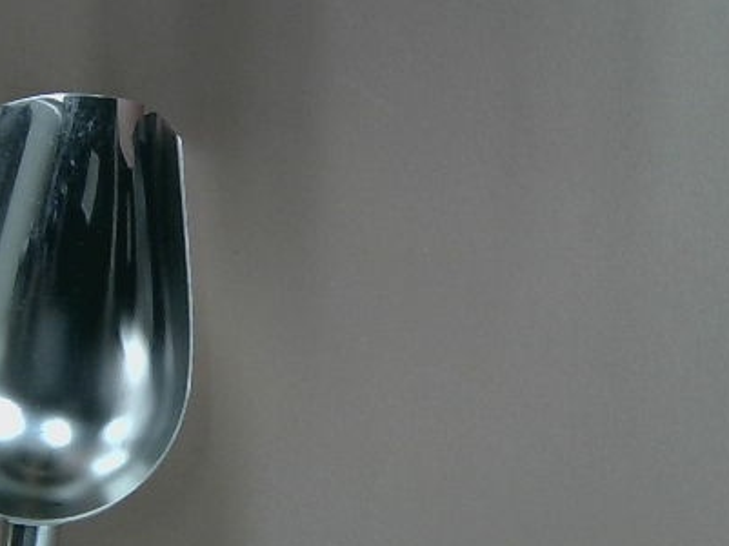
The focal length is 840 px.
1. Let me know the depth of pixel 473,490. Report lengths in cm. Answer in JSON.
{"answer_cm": 32.8}
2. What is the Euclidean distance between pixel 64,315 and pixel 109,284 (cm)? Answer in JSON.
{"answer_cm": 1.9}
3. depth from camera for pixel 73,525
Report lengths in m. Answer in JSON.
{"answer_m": 0.321}
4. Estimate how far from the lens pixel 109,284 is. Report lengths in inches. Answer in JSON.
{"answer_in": 11.3}
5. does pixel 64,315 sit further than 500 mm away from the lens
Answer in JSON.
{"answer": false}
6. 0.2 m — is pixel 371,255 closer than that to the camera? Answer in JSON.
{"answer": false}
